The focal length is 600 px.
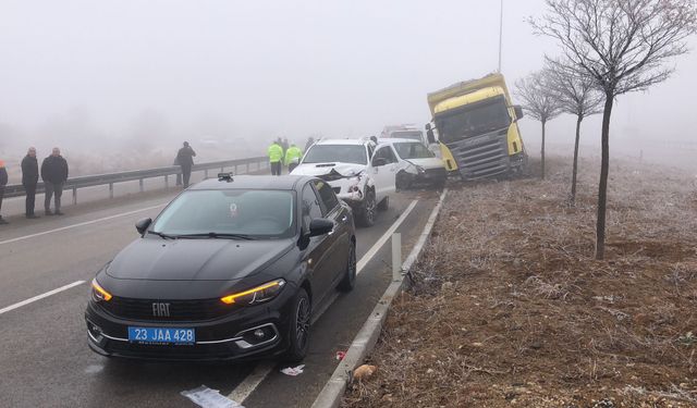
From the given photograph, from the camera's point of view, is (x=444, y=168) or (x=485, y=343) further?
(x=444, y=168)

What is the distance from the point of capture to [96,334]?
4.62 meters

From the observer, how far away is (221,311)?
442 centimetres

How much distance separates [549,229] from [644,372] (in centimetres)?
536

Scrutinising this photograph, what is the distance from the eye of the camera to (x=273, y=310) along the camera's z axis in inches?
180

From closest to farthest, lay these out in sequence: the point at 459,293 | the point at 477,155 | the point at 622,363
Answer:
the point at 622,363 < the point at 459,293 < the point at 477,155

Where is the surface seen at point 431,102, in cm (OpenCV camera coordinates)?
(272, -331, 1972)

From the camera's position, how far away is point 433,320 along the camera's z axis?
558 centimetres

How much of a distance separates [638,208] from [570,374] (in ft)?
28.1

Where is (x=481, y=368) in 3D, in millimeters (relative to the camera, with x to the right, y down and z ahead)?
(966, 1191, 4367)

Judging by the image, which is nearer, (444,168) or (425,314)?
(425,314)

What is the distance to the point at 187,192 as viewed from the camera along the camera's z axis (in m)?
6.38

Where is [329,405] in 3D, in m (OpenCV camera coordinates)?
(-0.12, 1.32, 3.94)

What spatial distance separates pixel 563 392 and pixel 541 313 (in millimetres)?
1703

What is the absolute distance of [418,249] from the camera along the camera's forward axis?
8.88m

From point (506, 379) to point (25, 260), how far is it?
8059mm

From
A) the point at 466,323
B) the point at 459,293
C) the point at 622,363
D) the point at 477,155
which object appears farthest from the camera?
the point at 477,155

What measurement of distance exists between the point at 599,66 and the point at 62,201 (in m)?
16.0

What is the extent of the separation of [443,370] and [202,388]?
1.80m

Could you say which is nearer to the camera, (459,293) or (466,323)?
(466,323)

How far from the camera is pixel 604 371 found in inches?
162

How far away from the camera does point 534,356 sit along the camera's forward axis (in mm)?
4531

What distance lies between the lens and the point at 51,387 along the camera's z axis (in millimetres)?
4570
